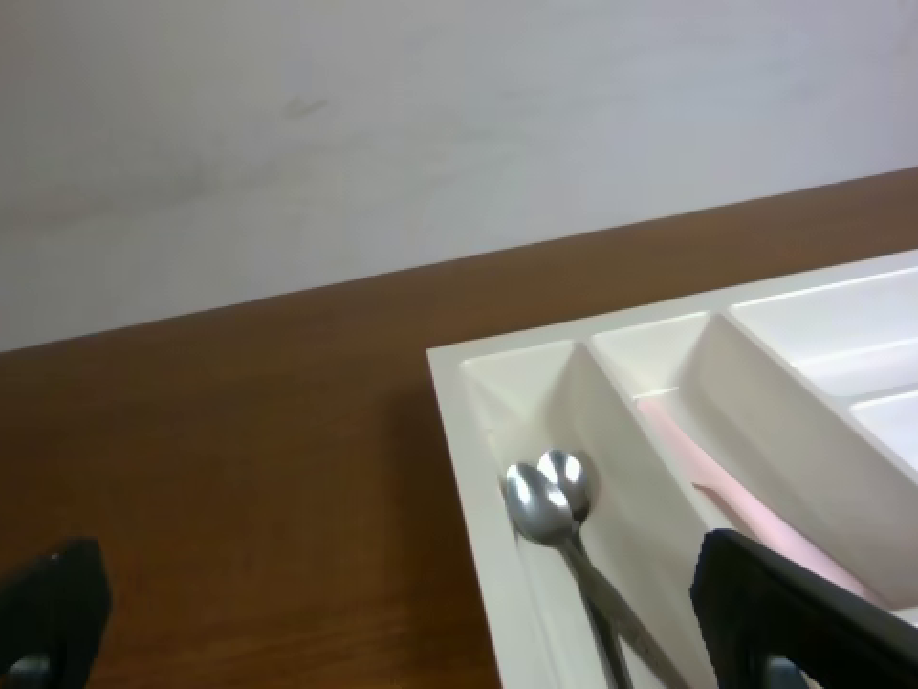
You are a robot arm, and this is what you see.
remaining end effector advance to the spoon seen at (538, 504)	0.169 meters.
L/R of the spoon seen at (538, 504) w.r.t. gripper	Right.
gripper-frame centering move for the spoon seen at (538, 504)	Right: 0.066 meters, down: 0.132 meters.
